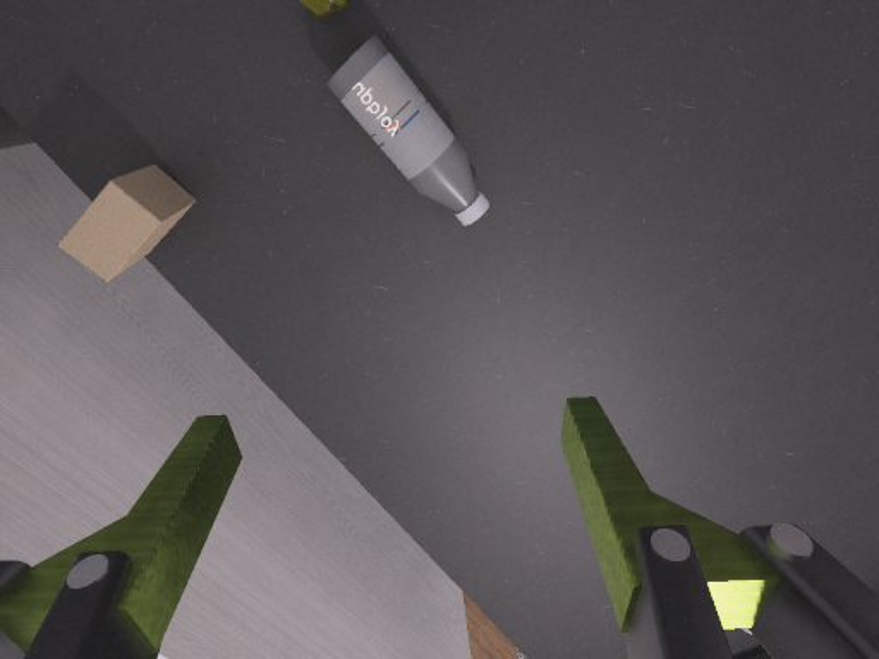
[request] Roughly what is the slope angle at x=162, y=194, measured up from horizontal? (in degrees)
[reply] 90 deg.
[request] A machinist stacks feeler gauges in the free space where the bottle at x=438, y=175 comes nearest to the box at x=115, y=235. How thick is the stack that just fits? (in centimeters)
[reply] 16 cm.
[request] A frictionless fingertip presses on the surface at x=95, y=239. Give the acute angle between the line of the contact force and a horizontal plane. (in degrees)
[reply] 90 deg.
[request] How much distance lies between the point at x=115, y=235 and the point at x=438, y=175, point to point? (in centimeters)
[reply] 25 cm.
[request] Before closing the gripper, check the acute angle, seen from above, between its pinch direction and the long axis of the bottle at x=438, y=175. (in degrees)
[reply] 53 deg.
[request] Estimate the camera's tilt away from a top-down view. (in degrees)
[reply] 28 deg.
